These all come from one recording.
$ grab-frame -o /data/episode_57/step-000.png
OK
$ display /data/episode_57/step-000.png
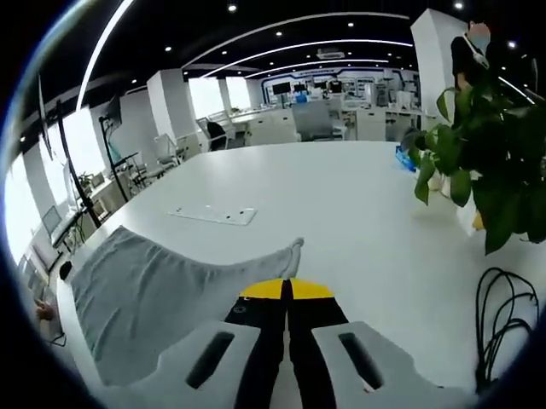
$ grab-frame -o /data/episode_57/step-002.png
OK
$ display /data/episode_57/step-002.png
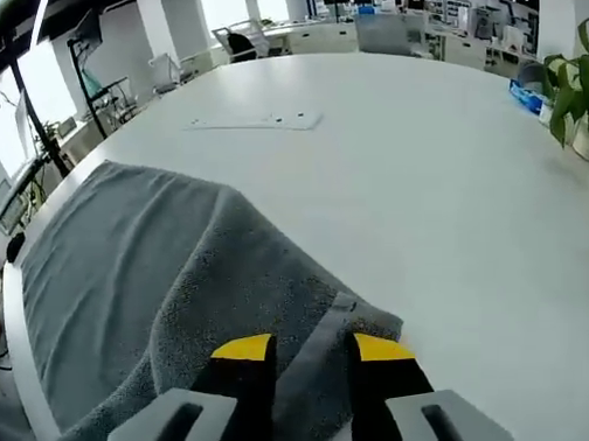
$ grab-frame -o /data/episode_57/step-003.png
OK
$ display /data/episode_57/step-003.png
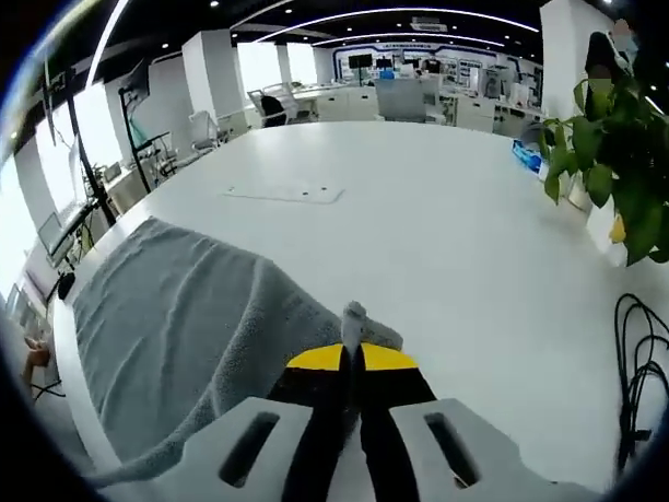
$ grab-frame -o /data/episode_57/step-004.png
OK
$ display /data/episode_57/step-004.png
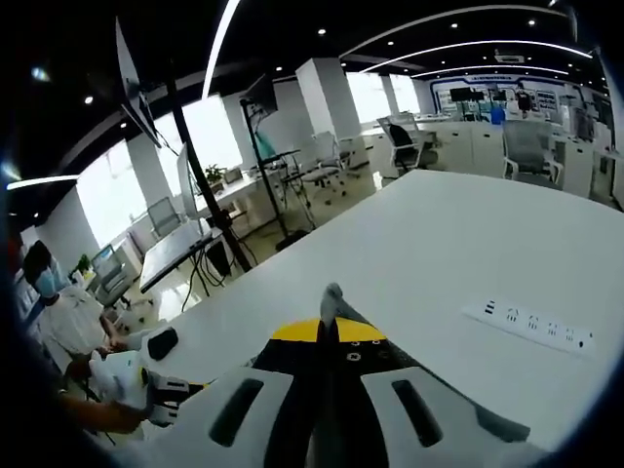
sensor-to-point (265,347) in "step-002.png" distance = 91 mm
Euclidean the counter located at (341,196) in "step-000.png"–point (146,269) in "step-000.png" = 468 mm
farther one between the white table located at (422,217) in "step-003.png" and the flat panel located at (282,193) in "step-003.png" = The flat panel
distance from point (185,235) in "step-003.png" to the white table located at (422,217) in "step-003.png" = 391 mm
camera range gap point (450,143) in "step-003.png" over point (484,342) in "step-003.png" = 366 mm
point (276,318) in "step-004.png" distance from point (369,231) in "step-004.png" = 304 mm
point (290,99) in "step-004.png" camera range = 4101 mm
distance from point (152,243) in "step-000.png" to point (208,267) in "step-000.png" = 209 mm
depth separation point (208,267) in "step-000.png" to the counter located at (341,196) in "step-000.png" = 129 mm
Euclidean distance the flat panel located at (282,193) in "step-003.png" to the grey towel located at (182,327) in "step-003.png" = 288 mm
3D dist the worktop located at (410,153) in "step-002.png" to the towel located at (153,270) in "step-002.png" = 290 mm
